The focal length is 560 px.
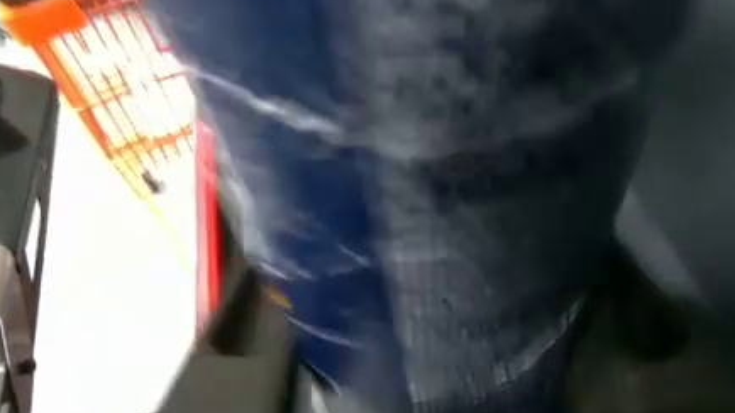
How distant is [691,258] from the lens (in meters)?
0.173

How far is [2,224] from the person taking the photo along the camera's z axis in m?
0.399

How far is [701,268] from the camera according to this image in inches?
6.71

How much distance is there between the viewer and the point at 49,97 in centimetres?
48.8

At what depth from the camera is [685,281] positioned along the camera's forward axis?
170 millimetres

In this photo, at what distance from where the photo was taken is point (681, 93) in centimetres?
22.1

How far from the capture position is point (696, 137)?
204 mm
